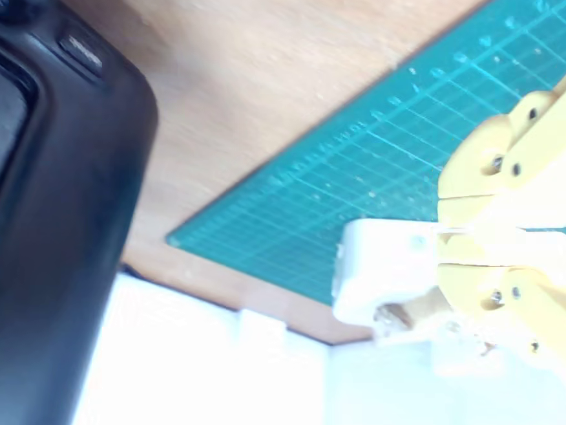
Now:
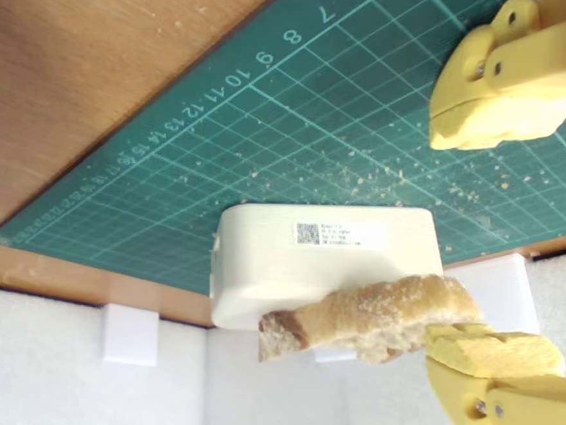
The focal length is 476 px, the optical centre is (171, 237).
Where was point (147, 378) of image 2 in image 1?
[273, 377]
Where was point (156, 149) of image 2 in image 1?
[297, 174]
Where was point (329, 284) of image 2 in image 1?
[433, 282]
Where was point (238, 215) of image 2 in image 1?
[360, 227]
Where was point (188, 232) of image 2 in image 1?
[316, 242]
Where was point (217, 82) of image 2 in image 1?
[343, 129]
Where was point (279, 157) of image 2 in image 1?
[392, 181]
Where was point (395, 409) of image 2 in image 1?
[505, 417]
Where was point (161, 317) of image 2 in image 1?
[288, 328]
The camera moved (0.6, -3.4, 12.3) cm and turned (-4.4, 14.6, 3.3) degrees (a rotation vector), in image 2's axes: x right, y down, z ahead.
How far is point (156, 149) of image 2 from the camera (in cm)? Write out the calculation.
Match in image 1: (297, 174)
Lens distortion: small
With the camera's turn undone = (297, 174) rotated by (4.4, -14.6, -3.3) degrees = (169, 135)
Parallax in y = 135 − 149 = -14 px
Pixels from centre = 135 − 237 = -102 px
Depth = (focal length × move down − pixels from centre × move ahead) ÷ parallax = (476 × (-3.4) − (-102) × 12.3) ÷ (-14) = (-1618.4 − (-1254.6)) ÷ (-14) = -363.8 ÷ (-14) = 26.0 cm
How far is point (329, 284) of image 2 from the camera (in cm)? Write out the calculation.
Match in image 1: (433, 282)
Lens distortion: small
With the camera's turn undone = (433, 282) rotated by (4.4, -14.6, -3.3) degrees = (292, 232)
Parallax in y = 232 − 284 = -52 px
Pixels from centre = 232 − 237 = -5 px
Depth = (focal length × move down − pixels from centre × move ahead) ÷ parallax = (476 × (-3.4) − (-5) × 12.3) ÷ (-52) = (-1618.4 − (-61.5)) ÷ (-52) = -1556.9 ÷ (-52) = 29.9 cm
